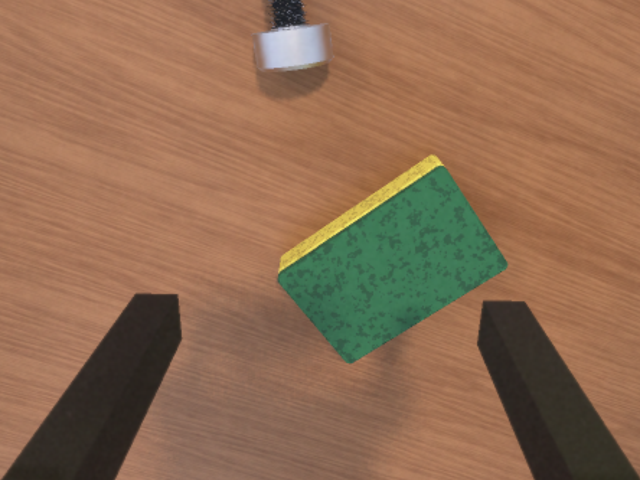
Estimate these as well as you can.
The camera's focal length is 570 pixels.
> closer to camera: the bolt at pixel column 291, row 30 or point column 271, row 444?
the bolt at pixel column 291, row 30
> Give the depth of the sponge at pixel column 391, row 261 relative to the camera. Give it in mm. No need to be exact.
around 249 mm
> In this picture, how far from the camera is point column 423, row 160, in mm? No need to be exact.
around 255 mm
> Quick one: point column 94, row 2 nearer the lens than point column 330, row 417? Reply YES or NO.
YES
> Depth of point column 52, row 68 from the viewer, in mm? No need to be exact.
around 243 mm
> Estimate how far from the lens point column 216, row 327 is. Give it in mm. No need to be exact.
around 290 mm
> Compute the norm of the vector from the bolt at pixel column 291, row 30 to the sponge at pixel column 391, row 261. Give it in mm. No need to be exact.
around 103 mm
